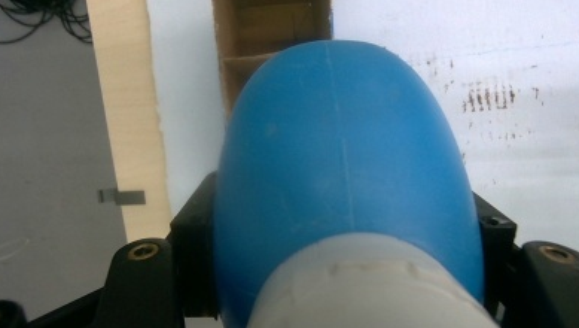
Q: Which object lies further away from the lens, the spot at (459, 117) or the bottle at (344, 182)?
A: spot at (459, 117)
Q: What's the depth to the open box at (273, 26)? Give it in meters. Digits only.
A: 0.427
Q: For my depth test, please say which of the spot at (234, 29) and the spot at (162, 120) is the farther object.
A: spot at (162, 120)
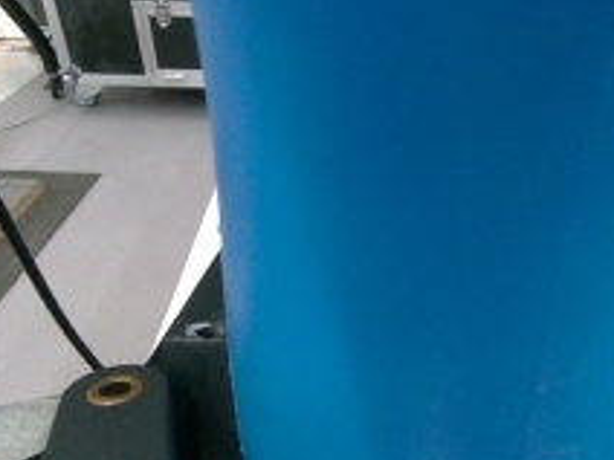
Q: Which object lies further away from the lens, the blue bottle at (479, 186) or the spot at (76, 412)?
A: spot at (76, 412)
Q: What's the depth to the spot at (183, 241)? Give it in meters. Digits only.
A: 1.457
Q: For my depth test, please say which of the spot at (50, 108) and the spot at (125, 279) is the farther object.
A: spot at (50, 108)
